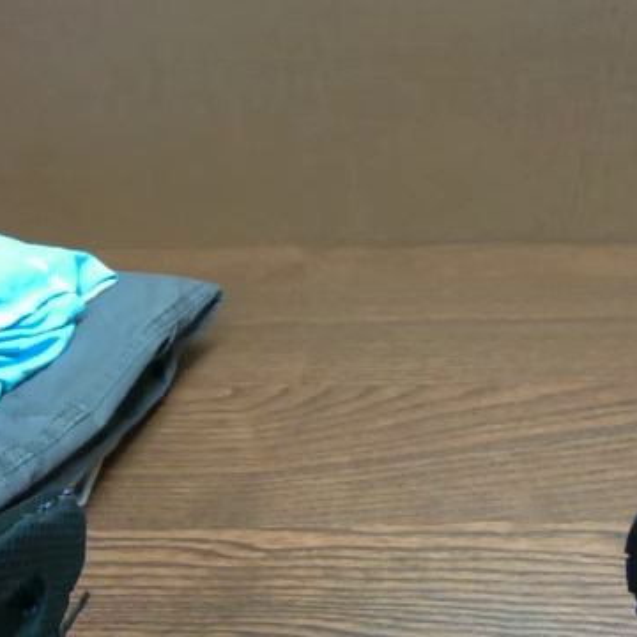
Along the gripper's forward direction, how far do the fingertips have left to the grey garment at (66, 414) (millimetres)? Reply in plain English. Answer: Roughly 167 mm ahead of the tips.
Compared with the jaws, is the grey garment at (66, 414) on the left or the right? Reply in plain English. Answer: Left for the grey garment at (66, 414).
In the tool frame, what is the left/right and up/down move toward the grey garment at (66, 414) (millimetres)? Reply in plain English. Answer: It's 149 mm to the left and 98 mm down in the gripper's frame.
